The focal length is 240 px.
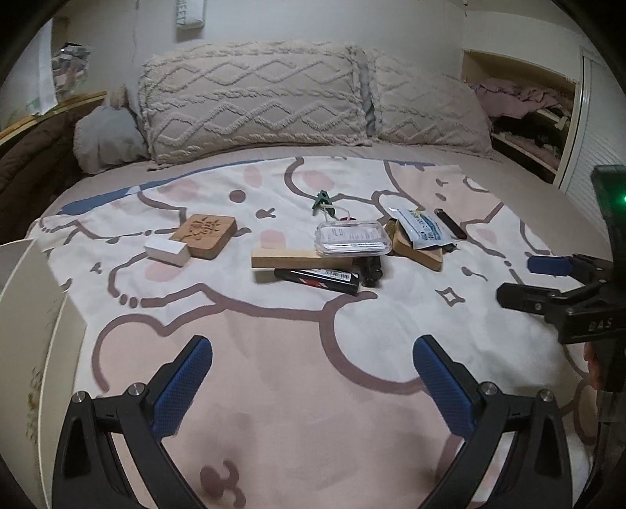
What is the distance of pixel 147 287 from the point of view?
0.708 feet

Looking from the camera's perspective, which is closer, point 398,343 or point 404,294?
point 398,343

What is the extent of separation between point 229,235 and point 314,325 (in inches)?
6.05

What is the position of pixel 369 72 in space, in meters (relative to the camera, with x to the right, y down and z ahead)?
(0.198, -0.656, 0.586)

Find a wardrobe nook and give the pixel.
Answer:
(524,110)

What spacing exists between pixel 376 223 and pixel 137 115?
0.741 m

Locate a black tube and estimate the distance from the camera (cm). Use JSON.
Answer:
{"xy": [317, 279], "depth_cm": 22.2}

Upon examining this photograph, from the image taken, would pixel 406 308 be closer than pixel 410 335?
No

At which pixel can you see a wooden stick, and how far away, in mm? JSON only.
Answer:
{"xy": [290, 259], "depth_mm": 221}

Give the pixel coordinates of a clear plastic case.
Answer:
[353,237]

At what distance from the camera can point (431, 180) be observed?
1.371ft

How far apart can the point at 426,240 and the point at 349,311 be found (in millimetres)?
130

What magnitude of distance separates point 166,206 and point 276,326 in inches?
10.50

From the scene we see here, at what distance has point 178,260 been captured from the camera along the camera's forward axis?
0.784 feet

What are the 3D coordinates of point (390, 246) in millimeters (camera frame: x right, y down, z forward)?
(77, -21, 221)

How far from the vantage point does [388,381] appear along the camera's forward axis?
0.156 meters

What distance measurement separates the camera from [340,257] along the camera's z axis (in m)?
0.222

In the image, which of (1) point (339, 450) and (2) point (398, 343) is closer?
(1) point (339, 450)

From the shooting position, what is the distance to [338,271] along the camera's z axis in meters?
0.230

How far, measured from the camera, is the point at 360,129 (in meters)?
0.663

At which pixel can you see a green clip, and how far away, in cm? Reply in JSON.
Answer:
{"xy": [323, 201], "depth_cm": 32.2}

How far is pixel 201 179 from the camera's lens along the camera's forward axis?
1.085 ft

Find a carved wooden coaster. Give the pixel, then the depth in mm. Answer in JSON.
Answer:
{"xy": [204, 235], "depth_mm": 261}
